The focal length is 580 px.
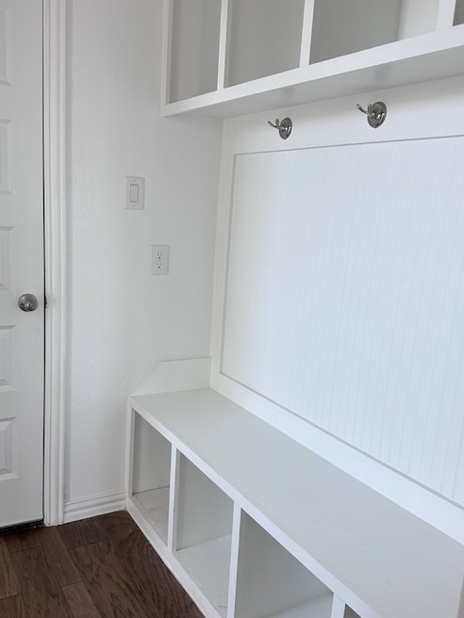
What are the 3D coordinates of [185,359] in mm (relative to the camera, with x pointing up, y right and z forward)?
(-217, -201, 2454)

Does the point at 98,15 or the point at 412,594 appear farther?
the point at 98,15

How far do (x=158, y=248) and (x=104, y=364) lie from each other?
0.52m

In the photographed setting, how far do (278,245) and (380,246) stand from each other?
49 centimetres

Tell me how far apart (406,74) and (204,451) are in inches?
48.8

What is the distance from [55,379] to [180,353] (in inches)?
21.1

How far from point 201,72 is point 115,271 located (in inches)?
33.3

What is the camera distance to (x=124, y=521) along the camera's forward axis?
235cm

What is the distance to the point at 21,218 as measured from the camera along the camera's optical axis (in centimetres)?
203

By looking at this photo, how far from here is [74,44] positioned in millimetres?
2028

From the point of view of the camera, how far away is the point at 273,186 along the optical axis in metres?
2.10

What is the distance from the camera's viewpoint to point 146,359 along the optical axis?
238 centimetres

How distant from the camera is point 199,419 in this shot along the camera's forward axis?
84.3 inches

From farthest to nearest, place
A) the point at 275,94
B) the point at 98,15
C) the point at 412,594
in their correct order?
the point at 98,15 → the point at 275,94 → the point at 412,594

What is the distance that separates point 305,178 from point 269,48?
45cm

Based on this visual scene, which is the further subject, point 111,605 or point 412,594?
point 111,605

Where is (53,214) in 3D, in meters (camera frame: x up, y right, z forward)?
(0.34, -0.65, 2.07)

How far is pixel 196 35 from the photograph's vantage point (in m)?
2.22

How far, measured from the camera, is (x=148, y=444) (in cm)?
242

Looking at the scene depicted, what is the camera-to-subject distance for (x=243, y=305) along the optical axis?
2.31m

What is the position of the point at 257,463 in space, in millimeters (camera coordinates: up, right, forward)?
(-496, 82, 1827)

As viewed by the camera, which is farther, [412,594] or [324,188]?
[324,188]

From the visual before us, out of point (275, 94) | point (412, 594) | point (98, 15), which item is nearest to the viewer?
point (412, 594)
